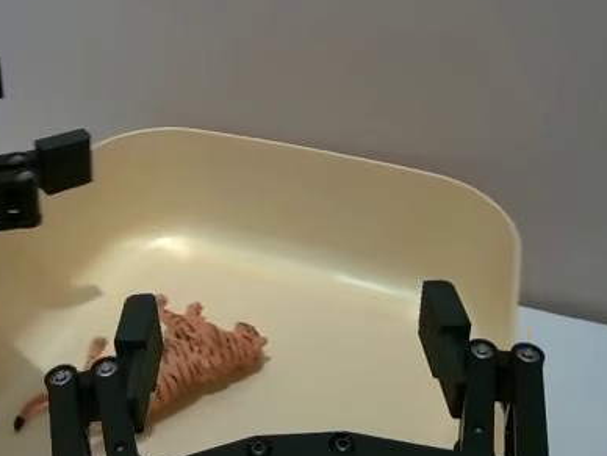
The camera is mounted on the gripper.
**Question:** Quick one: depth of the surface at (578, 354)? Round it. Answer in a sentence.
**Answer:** From the lens, the surface at (578, 354) is about 14 inches away.

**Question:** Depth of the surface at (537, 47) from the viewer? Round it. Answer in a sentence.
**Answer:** From the look of it, the surface at (537, 47) is 11 inches from the camera.

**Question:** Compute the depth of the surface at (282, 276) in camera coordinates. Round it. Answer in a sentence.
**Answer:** The z-distance from the camera to the surface at (282, 276) is 15 inches.

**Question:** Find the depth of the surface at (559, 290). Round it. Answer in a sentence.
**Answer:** The surface at (559, 290) lies at roughly 15 inches from the camera.

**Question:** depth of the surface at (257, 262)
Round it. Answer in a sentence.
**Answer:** Measured from the camera, the surface at (257, 262) is 16 inches away.

